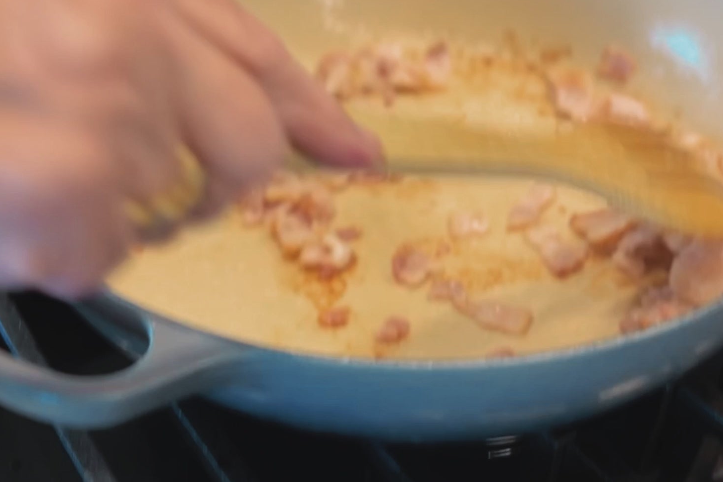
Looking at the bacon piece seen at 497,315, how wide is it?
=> I'd put it at 1.2 cm.
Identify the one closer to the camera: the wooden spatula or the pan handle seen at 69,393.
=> The pan handle sits closer.
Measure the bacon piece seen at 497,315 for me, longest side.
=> Around 3.4 cm, longest side.
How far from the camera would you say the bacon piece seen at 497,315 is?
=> Close to 58.3 cm.
